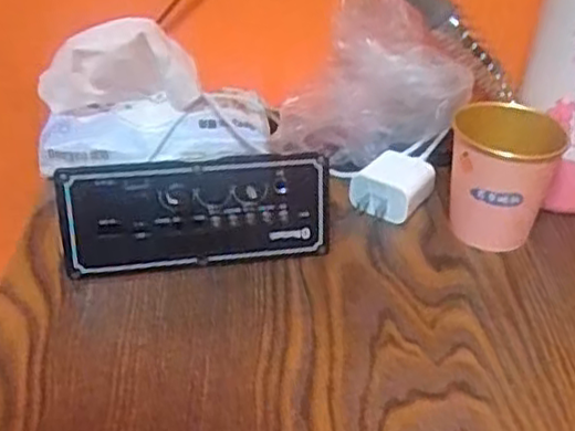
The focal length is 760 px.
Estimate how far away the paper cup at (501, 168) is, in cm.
47.4
